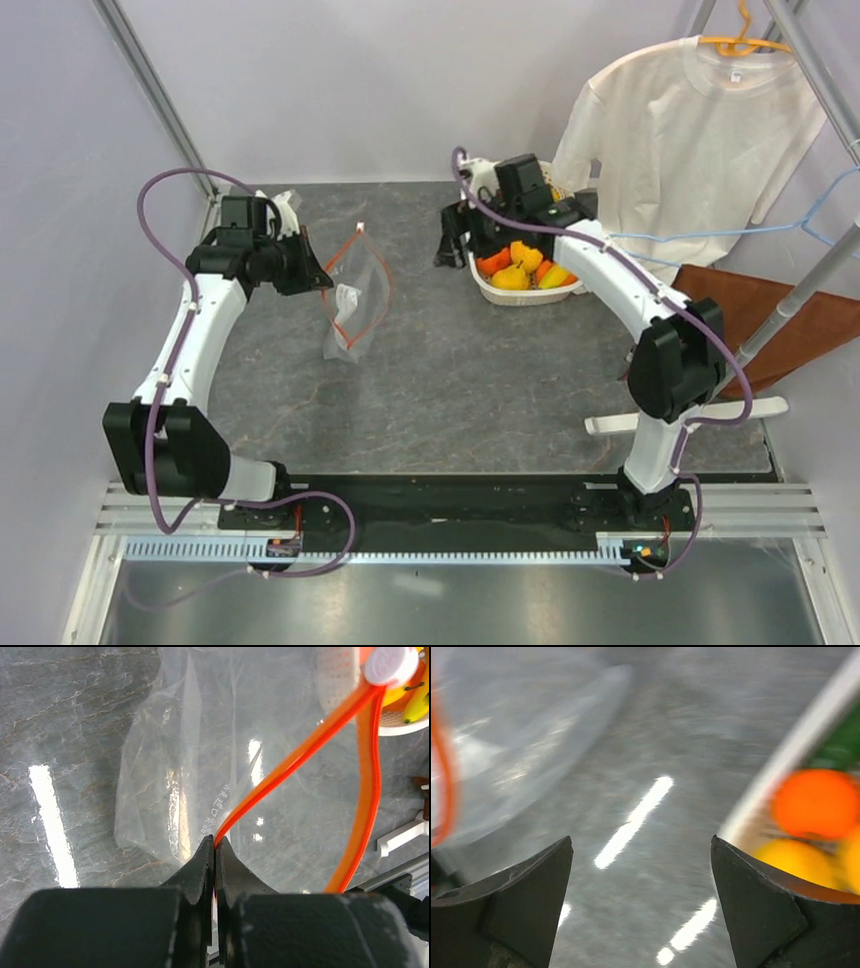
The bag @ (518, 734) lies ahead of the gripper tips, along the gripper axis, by 289mm.
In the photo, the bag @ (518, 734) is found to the left of the gripper.
